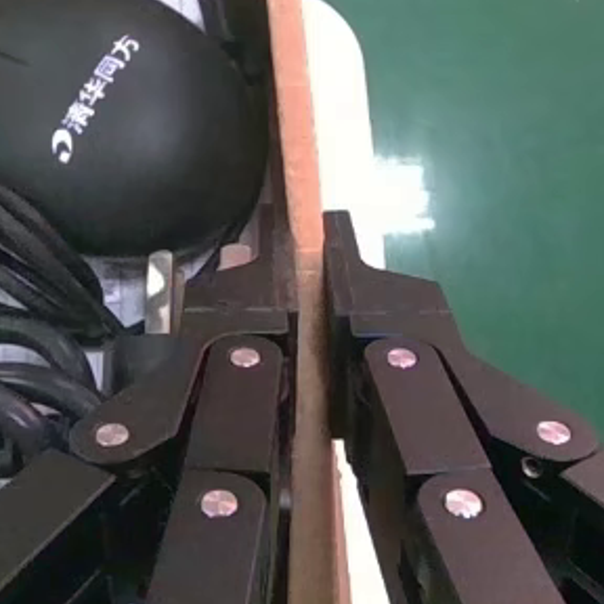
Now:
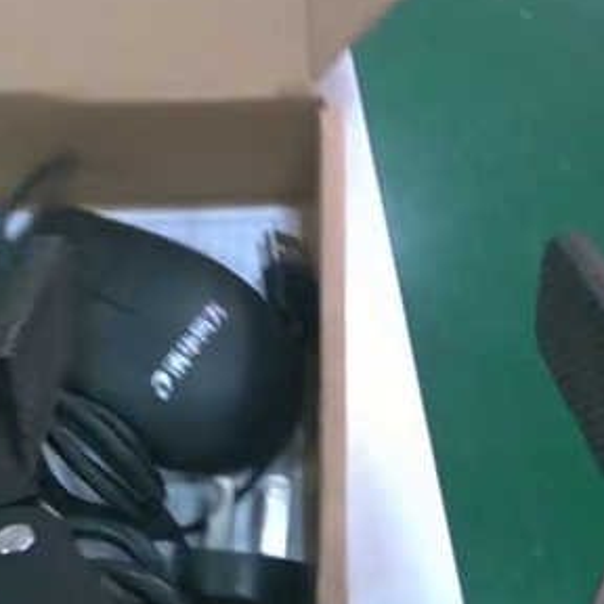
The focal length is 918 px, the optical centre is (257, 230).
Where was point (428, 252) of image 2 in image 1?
[464, 222]
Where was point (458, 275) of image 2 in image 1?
[491, 246]
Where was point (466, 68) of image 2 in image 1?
[516, 44]
